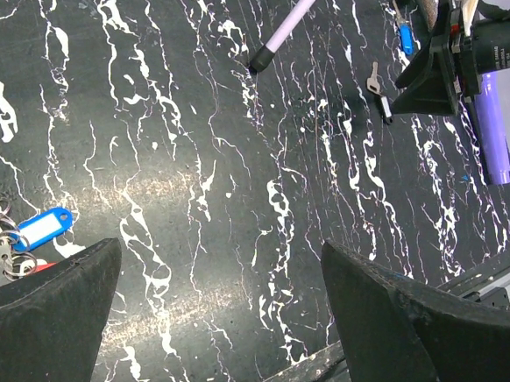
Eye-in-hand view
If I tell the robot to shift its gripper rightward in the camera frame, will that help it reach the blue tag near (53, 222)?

no

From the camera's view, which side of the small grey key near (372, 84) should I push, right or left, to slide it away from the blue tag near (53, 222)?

left

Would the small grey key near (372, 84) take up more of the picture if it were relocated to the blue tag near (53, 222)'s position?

yes

